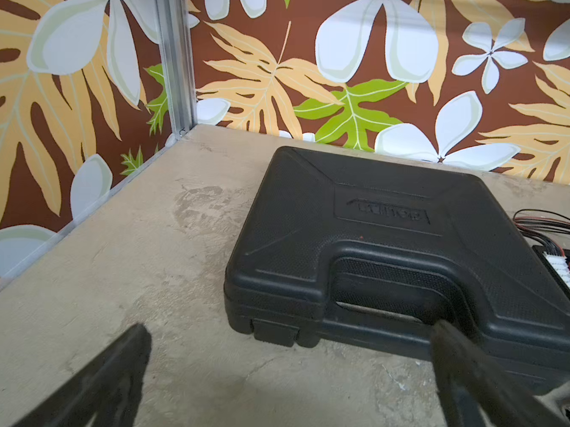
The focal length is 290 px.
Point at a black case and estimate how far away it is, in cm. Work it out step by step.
Position in the image: (398, 241)
Edge pixels: (240, 233), (565, 296)
Apparent size = sqrt((565 - 240)**2 + (296 - 233)**2) = 331 px
Real size ~ 22.1 cm
Depth = focal length * real size / apparent size = 290 * 22.1 / 331 = 19.4 cm
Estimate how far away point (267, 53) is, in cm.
46.2
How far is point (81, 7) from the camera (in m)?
0.31
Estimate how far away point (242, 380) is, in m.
0.19
